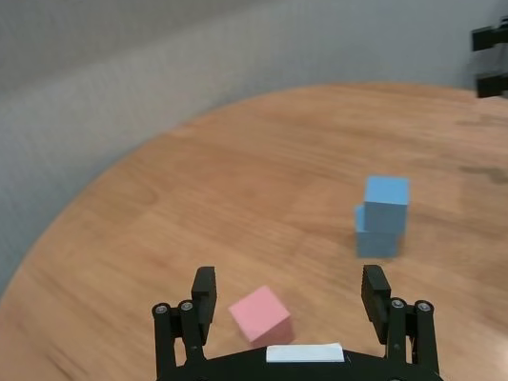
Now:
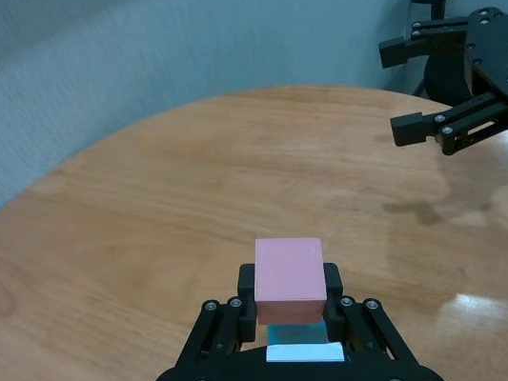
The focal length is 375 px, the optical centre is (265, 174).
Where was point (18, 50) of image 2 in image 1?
[184, 25]
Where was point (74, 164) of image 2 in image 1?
[201, 120]
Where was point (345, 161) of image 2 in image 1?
[427, 135]
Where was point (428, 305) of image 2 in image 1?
[489, 233]
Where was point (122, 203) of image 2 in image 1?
[239, 147]
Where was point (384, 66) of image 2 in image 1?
[474, 49]
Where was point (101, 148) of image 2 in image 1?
[223, 111]
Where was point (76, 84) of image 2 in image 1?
[215, 59]
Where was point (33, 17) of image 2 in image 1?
[199, 3]
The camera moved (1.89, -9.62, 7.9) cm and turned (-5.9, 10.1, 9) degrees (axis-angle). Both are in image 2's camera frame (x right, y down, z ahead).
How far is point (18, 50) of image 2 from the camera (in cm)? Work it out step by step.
Match in image 1: (184, 25)
Lens distortion: small
Corrected for the turn = (184, 25) rotated by (5.9, -10.1, -9) degrees = (77, -11)
Disparity in y = -11 - 50 = -61 px
Pixels from centre = -11 - 174 = -185 px
Depth = (focal length * move down - pixels from centre * move ahead) / disparity = (375 * (-9.62) - (-185) * 7.9) / (-61) = (-3607.5 - (-1461.5)) / (-61) = -2146 / (-61) = 35.2 cm
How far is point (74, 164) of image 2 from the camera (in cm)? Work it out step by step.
Match in image 1: (201, 120)
Lens distortion: small
Corrected for the turn = (201, 120) rotated by (5.9, -10.1, -9) degrees = (117, 93)
Disparity in y = 93 - 164 = -71 px
Pixels from centre = 93 - 174 = -81 px
Depth = (focal length * move down - pixels from centre * move ahead) / disparity = (375 * (-9.62) - (-81) * 7.9) / (-71) = (-3607.5 - (-639.9)) / (-71) = -2967.6 / (-71) = 41.8 cm
